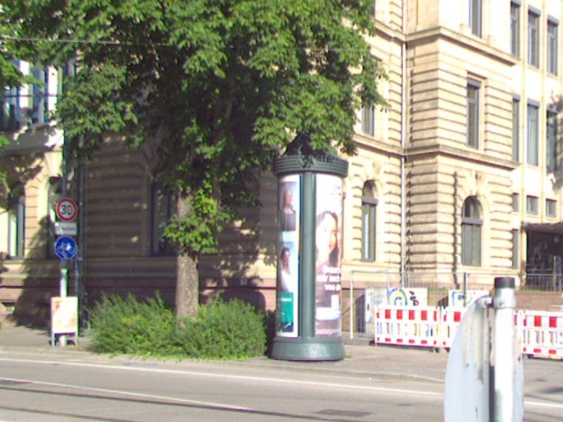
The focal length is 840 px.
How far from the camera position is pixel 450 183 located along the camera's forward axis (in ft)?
108

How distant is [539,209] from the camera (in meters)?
38.8

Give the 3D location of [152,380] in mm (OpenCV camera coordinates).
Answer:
(-2221, 2890, 14831)

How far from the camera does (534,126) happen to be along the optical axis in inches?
1544

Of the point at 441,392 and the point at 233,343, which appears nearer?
the point at 441,392

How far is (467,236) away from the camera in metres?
34.2

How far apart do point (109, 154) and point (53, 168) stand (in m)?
3.29

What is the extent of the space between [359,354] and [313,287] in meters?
3.15

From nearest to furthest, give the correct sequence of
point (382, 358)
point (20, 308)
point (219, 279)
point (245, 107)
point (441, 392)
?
point (441, 392) → point (245, 107) → point (382, 358) → point (219, 279) → point (20, 308)

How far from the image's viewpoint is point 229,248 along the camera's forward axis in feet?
86.1

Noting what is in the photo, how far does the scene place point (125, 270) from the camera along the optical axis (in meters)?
28.9

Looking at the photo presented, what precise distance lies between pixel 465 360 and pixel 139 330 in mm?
7599

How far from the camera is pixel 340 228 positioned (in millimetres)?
18705

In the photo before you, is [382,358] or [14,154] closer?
[382,358]

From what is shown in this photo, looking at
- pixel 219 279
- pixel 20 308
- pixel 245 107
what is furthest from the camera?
pixel 20 308

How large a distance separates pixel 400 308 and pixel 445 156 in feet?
29.0

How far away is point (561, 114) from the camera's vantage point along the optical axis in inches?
1595

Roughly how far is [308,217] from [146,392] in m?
6.60

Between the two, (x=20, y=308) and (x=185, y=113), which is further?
(x=20, y=308)

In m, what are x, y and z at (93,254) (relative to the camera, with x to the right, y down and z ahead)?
(-6.39, 1.48, 29.69)

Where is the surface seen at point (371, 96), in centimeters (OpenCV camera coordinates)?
(217, -264, 2026)

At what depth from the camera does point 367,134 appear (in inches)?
1302

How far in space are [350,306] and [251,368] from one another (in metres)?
5.93
